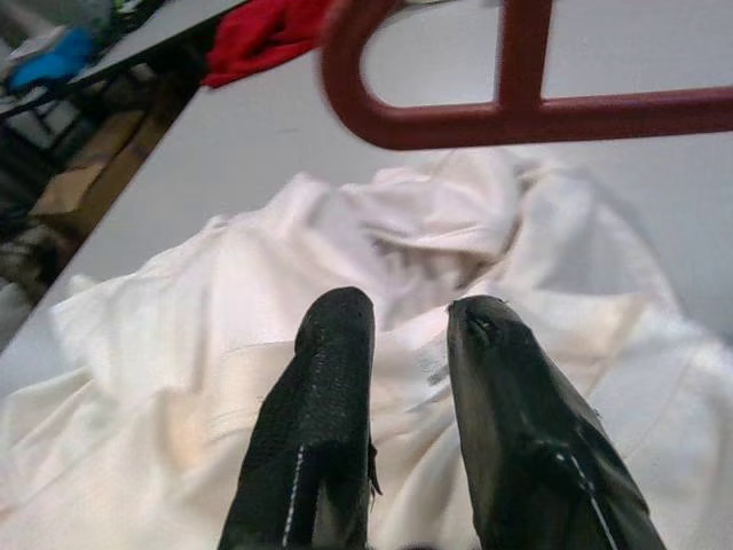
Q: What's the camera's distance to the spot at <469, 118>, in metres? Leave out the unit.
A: 0.083
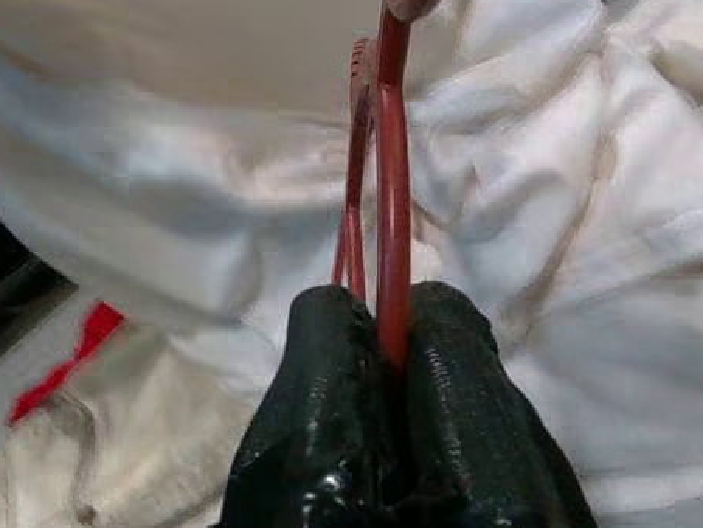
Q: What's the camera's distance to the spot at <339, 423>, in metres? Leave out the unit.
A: 0.062
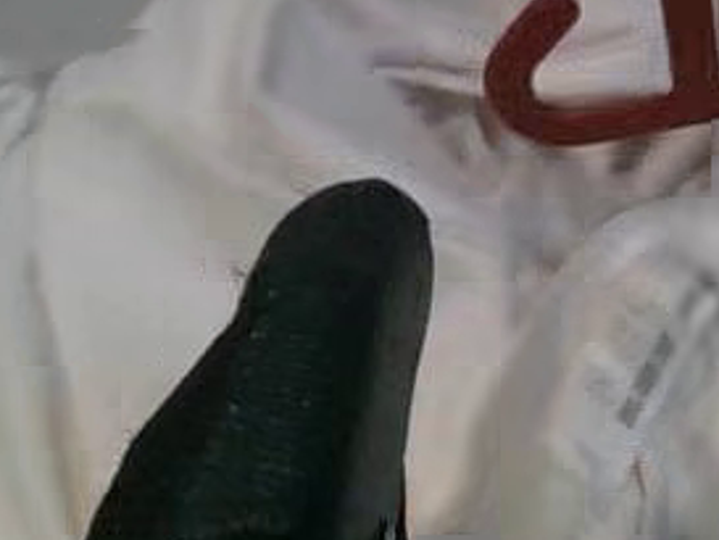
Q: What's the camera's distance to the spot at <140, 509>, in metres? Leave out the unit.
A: 0.067
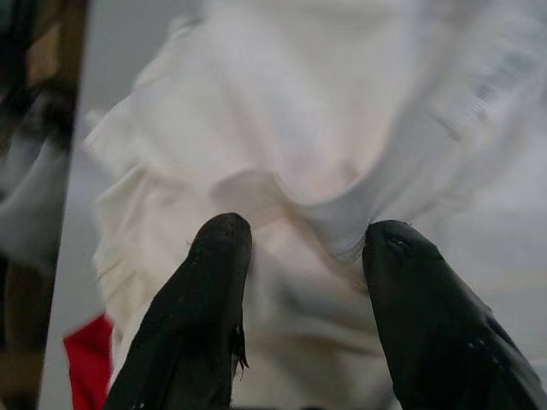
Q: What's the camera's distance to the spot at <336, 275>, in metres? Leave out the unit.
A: 0.098
